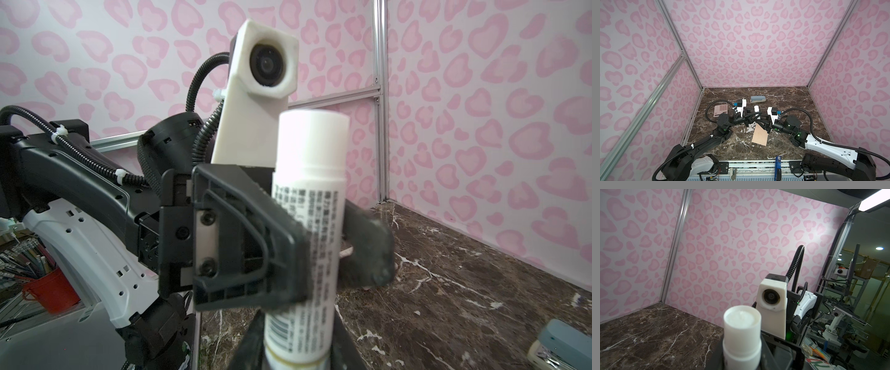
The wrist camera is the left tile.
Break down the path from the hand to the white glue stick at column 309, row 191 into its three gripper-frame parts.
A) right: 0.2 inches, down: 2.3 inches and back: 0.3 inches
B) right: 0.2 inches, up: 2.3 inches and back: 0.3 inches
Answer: B) right: 0.2 inches, up: 2.3 inches and back: 0.3 inches
